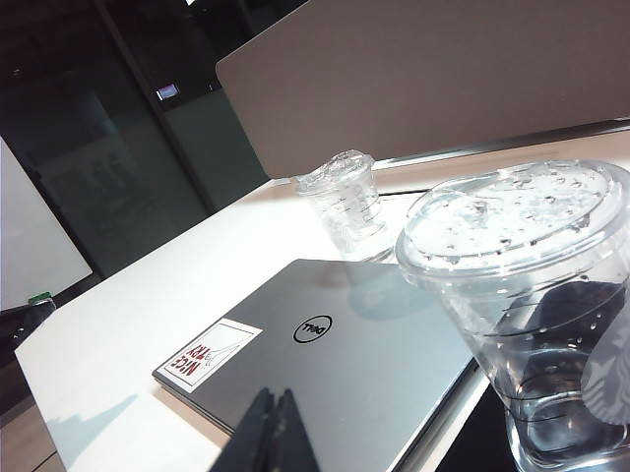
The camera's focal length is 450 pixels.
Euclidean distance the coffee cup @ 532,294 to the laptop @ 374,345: 0.216 metres
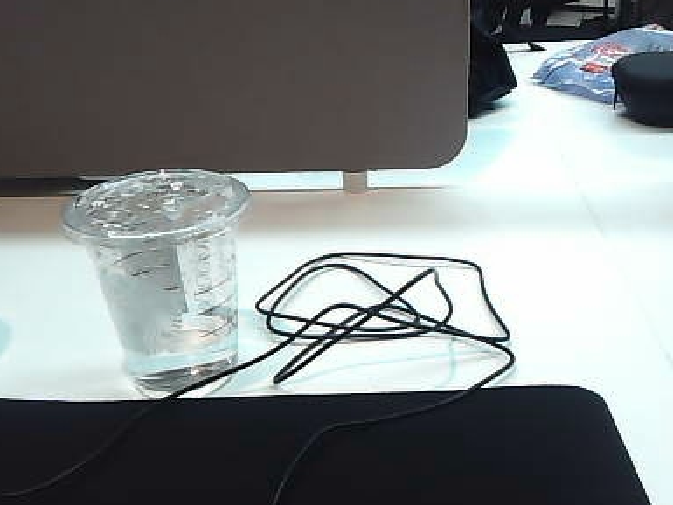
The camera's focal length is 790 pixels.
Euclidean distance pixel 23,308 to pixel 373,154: 0.312 metres
